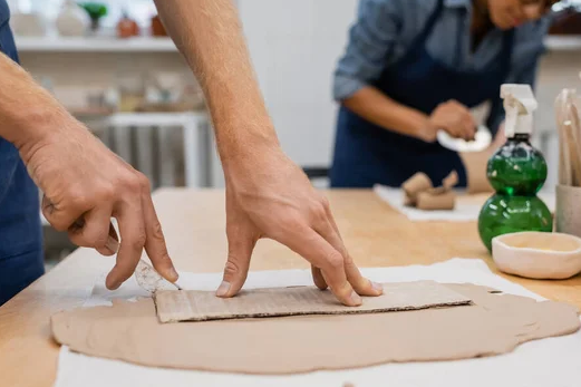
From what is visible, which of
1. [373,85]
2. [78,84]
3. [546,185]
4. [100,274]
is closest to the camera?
[100,274]

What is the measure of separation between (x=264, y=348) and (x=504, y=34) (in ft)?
5.43

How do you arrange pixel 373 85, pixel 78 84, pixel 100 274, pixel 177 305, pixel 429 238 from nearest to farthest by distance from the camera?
1. pixel 177 305
2. pixel 100 274
3. pixel 429 238
4. pixel 373 85
5. pixel 78 84

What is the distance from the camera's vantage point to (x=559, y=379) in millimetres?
531

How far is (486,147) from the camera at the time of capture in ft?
6.12

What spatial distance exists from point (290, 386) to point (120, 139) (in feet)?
9.62

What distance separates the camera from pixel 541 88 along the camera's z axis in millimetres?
3133

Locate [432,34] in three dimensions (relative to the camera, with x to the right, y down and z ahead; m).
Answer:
(0.43, -0.48, 1.87)

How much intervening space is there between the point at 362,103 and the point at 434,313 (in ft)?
4.24

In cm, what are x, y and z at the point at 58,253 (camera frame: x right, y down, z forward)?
(-119, 31, 313)

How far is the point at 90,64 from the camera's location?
3.14 m

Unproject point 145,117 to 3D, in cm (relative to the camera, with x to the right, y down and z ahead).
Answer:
(-68, -35, 286)

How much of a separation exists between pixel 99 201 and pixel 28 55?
2.79 metres

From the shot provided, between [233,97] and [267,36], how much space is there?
2.21m

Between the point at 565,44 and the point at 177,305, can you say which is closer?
the point at 177,305

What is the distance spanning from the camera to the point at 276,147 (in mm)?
766

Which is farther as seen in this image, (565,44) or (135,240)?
(565,44)

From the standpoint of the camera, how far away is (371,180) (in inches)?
80.8

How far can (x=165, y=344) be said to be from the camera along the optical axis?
57cm

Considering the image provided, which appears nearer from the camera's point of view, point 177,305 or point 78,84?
point 177,305

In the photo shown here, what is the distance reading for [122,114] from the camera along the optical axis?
9.52 ft

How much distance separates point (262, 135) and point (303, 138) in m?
2.27

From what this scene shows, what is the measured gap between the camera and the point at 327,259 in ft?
2.21
